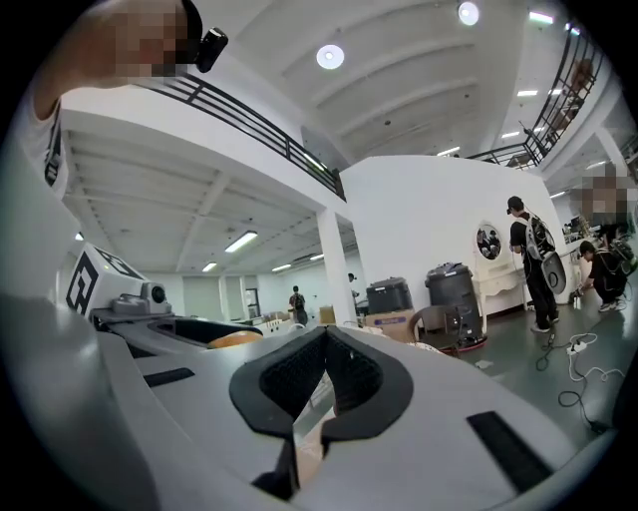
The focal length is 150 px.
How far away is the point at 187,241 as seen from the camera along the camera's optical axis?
2306mm

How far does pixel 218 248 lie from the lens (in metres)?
3.275

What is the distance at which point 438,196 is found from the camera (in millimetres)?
2090

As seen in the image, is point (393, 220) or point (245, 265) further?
point (245, 265)

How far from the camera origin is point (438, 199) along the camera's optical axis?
6.856ft

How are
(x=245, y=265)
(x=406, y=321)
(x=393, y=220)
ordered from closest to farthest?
1. (x=406, y=321)
2. (x=393, y=220)
3. (x=245, y=265)

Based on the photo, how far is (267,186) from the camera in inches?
57.92

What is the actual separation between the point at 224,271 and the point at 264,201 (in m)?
4.097

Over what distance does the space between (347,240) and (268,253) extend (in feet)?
8.310

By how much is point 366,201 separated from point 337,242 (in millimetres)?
1228

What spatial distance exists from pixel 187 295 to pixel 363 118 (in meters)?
8.150

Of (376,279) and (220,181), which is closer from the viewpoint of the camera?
(220,181)

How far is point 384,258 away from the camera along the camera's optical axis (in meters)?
2.555

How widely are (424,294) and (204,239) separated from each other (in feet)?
14.032

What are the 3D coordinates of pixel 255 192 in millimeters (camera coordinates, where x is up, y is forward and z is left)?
(848, 1850, 929)

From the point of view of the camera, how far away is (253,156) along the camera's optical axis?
1229mm

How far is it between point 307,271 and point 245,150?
16.494 feet

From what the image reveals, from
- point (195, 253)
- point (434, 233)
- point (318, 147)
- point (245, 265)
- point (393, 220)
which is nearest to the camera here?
point (434, 233)

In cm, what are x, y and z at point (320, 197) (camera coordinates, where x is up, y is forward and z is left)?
(83.9, 211.0, 5.4)

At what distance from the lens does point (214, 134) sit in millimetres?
899

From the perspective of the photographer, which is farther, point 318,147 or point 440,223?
point 318,147

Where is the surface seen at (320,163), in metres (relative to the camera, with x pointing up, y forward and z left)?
(1.863, 2.788, 0.076)

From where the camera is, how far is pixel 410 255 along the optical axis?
2.314 metres
